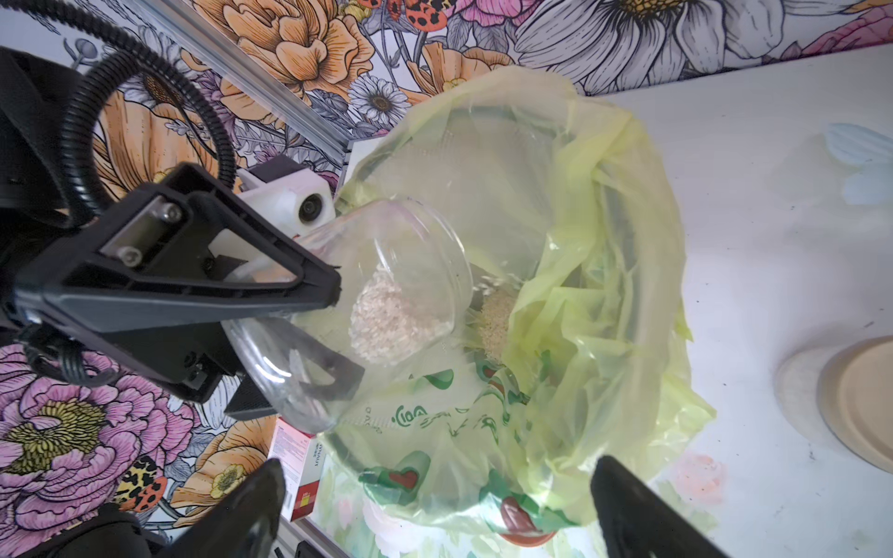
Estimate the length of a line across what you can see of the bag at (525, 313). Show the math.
Physical size: about 21.2 cm
Opposite edges: (510, 533), (543, 72)
Apparent size = sqrt((543 - 510)^2 + (533 - 72)^2) = 462 px
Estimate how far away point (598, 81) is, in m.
0.423
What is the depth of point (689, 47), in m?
0.355
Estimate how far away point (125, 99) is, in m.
0.443
